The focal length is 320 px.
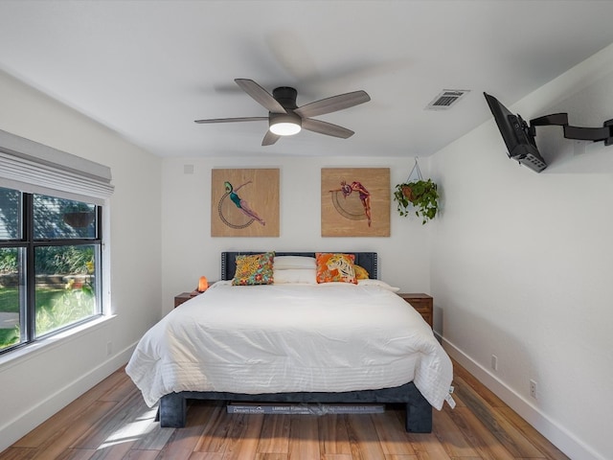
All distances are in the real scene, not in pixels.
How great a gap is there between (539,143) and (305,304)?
2.10 m

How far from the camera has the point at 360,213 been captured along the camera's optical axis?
167 inches

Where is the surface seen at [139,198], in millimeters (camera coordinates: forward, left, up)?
(3727, 1947, 363)

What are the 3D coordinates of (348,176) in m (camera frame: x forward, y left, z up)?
(4.26, -0.55, 0.71)

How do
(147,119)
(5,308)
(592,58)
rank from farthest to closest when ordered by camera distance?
(147,119), (5,308), (592,58)

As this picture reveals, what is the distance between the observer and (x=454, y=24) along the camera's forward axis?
5.11 feet

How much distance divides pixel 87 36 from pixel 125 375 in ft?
9.49

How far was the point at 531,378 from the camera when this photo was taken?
2295 millimetres

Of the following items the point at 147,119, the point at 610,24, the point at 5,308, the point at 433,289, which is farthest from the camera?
the point at 433,289

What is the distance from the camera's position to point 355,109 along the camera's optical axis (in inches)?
102

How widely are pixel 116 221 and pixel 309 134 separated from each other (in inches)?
85.3

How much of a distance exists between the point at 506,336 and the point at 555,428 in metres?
0.67

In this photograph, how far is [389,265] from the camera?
426cm

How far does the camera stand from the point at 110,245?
3.16 meters

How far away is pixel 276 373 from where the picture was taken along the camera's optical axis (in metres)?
2.18

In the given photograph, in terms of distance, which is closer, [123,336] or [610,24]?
[610,24]

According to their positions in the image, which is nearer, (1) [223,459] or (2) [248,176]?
(1) [223,459]

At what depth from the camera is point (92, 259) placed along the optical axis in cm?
307

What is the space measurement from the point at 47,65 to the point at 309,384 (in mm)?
2598

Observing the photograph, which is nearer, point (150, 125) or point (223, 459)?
point (223, 459)

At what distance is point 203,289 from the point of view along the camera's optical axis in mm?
3730

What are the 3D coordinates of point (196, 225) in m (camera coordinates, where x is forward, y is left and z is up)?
(4.30, 1.47, 0.06)

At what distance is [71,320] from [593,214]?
3935 millimetres
